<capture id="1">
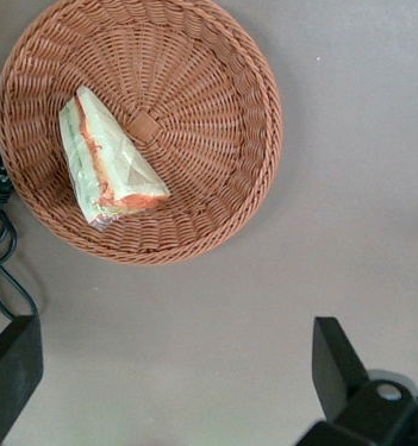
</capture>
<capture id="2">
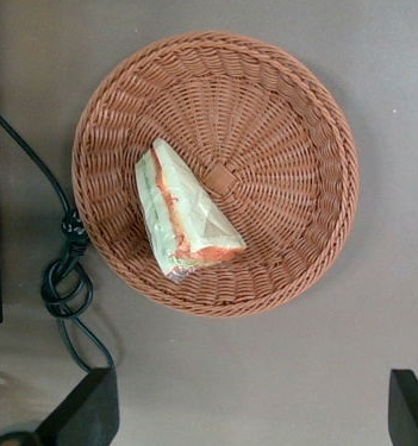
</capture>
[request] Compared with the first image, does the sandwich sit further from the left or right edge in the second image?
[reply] left
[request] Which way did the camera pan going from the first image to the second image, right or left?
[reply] left
